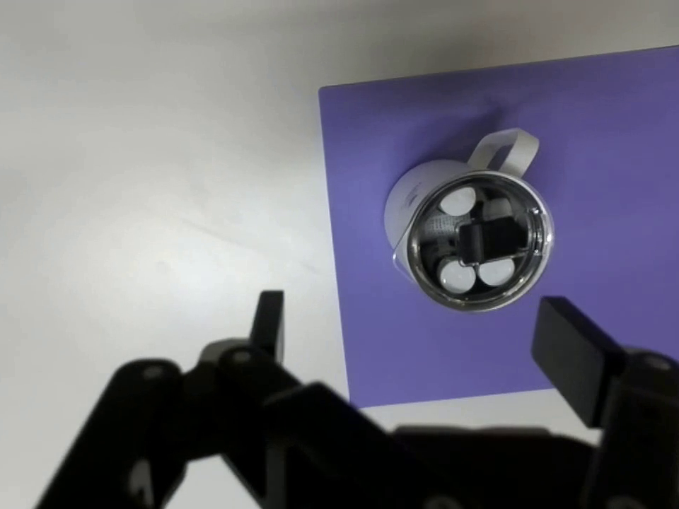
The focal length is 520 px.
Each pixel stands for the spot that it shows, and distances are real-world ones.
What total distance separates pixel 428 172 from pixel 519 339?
17.4 cm

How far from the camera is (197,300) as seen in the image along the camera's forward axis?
1.348 ft

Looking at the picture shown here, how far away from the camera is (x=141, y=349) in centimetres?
41.8

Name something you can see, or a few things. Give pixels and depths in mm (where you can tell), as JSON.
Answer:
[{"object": "black slider", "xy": [494, 238], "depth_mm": 318}, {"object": "round clear-and-dark lid", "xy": [437, 234]}]

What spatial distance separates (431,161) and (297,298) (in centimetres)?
14.8

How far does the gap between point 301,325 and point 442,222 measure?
0.16 m

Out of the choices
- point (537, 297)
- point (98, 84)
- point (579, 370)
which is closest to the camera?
point (579, 370)

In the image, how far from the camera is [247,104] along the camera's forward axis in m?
0.38

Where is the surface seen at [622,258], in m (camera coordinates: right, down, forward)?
(0.221, 0.003, 0.417)

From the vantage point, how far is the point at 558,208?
0.41 meters

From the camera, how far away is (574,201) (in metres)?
0.41

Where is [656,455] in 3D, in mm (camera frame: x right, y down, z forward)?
(50, 32, 84)

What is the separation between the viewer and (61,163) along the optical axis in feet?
1.24

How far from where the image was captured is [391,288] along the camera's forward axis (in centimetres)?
41.5

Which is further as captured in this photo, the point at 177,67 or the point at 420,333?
the point at 420,333

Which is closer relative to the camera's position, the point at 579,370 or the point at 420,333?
the point at 579,370

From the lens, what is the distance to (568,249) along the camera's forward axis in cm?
41.4

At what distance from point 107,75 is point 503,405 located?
0.41m
